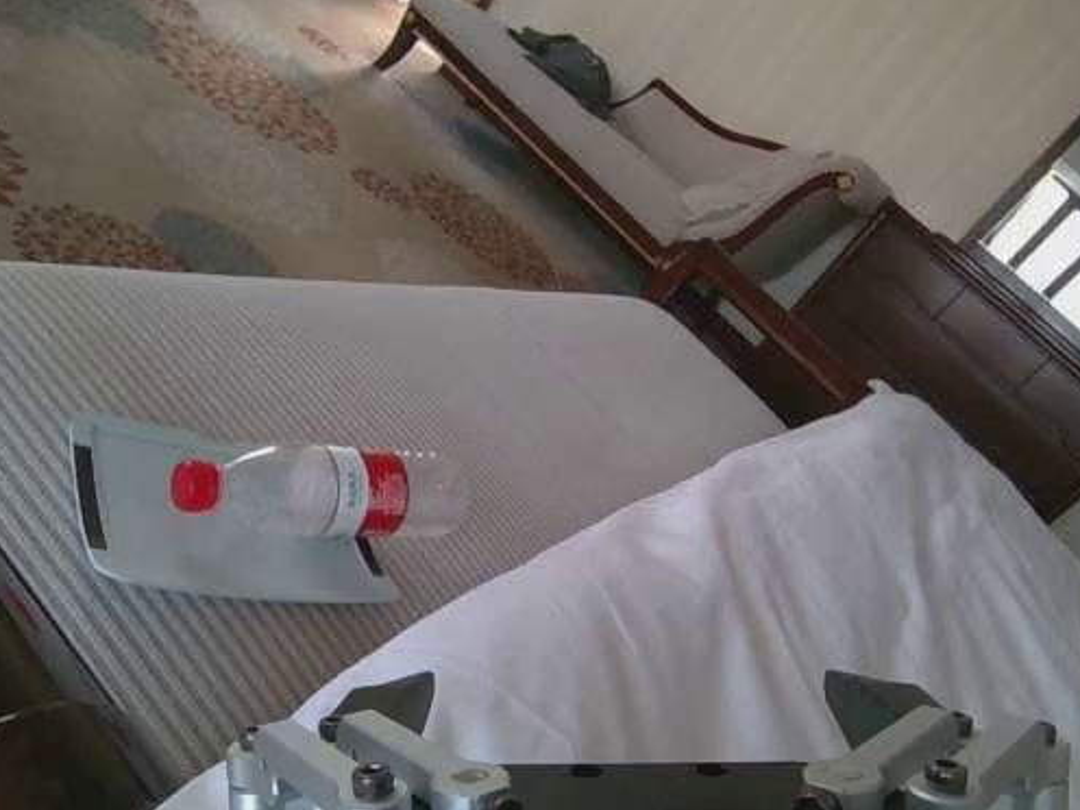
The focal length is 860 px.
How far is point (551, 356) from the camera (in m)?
1.14
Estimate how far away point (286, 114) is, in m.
2.44
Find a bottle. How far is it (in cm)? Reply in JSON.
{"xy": [310, 488], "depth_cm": 55.6}
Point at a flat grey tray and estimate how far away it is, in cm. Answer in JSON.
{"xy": [149, 554], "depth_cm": 49.0}
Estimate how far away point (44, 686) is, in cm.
28.2
